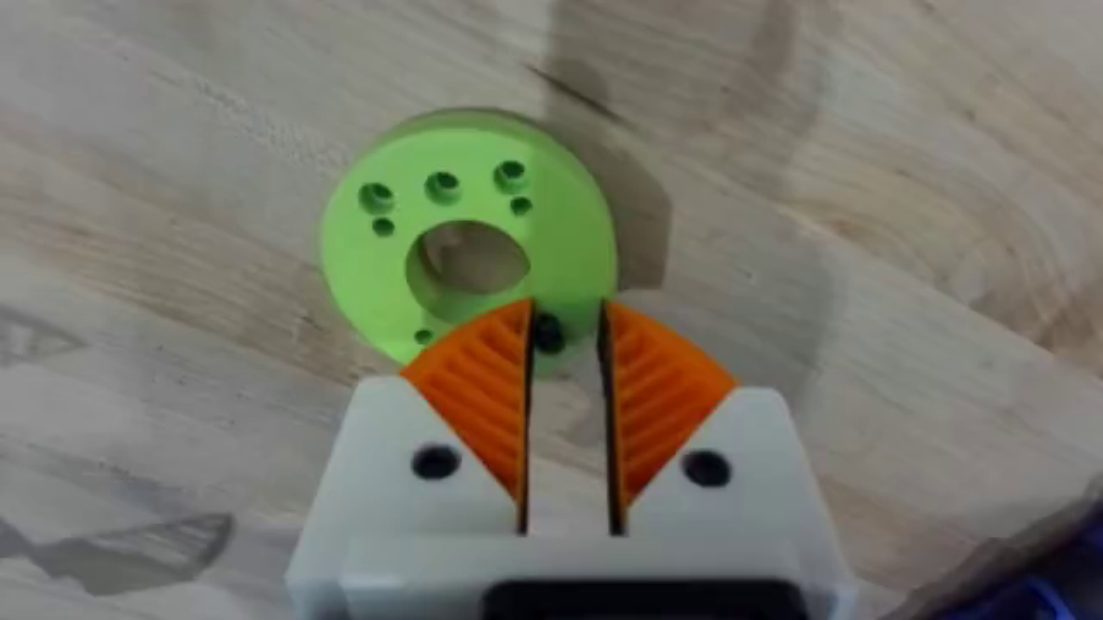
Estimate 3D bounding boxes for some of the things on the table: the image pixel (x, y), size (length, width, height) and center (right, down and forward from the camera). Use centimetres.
1. green plastic disc: [505, 173], [8.6, 7.0, 2.7], [-2.5, -2.3, 19.0] cm

